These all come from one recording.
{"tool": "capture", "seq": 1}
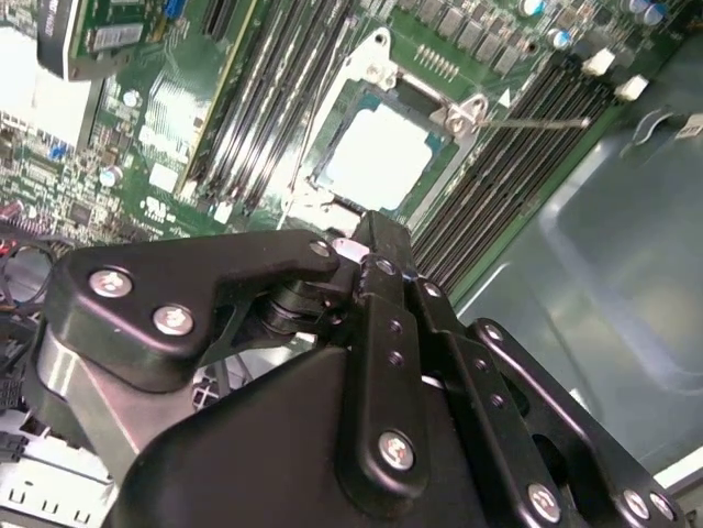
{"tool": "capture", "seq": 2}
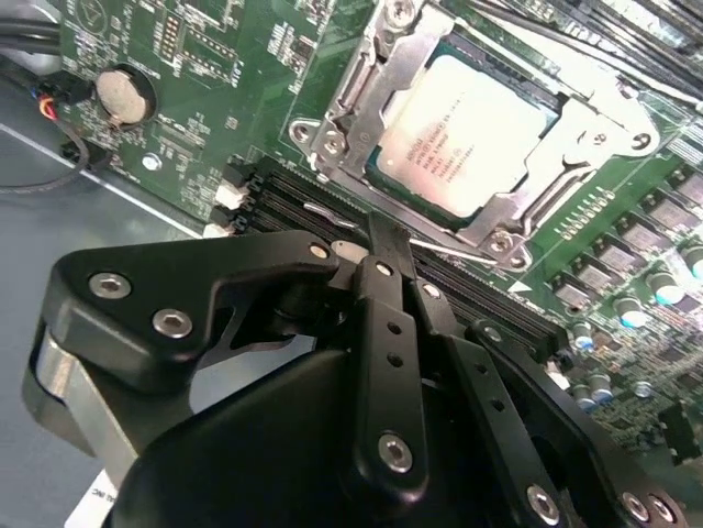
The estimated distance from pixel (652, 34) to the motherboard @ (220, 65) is 13 cm.
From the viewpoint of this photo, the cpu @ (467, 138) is 14 cm away.
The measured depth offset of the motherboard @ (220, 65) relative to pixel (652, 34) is 4 cm.
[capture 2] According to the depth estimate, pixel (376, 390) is 7 cm from the camera.
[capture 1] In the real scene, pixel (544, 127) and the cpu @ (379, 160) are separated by 8 cm, point to point.
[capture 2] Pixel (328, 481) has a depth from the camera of 6 cm.
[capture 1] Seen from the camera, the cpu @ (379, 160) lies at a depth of 22 cm.
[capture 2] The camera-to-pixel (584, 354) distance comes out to 19 cm.
